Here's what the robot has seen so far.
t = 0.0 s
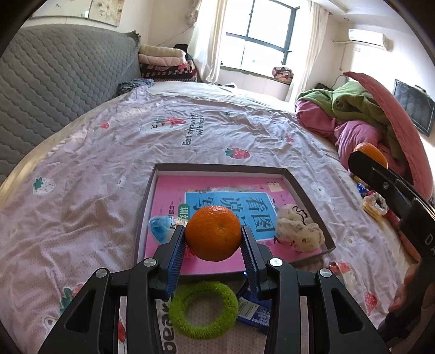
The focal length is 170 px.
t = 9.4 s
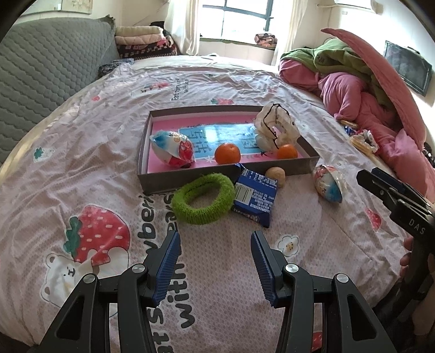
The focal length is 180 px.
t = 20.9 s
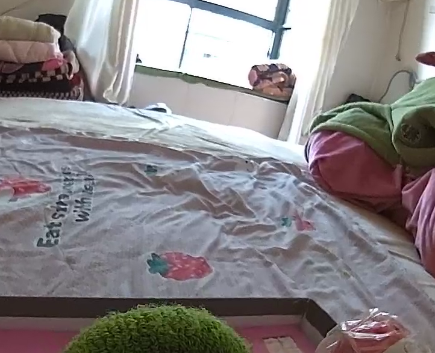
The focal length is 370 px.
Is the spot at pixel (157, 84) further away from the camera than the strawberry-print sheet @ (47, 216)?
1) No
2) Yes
2)

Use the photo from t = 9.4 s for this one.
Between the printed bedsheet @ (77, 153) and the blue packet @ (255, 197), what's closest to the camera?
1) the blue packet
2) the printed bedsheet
1)

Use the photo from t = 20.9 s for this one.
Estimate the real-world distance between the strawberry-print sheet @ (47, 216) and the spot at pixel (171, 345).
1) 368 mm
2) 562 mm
1)

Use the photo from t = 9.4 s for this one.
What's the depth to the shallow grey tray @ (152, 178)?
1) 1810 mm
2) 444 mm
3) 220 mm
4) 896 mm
3)

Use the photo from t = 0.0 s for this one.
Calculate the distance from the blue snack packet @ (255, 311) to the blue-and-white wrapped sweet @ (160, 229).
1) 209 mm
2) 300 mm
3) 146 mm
3)

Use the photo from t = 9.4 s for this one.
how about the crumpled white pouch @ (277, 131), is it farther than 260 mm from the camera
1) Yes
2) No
1)

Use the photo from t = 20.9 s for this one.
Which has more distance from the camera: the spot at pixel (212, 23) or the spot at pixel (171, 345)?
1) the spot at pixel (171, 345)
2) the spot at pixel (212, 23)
2)

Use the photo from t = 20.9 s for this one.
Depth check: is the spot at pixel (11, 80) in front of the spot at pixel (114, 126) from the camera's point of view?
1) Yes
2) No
2)

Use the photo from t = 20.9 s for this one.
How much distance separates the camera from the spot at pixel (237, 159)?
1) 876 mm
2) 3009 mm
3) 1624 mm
1)

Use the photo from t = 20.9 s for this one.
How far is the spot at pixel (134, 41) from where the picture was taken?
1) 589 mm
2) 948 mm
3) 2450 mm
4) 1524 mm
3)

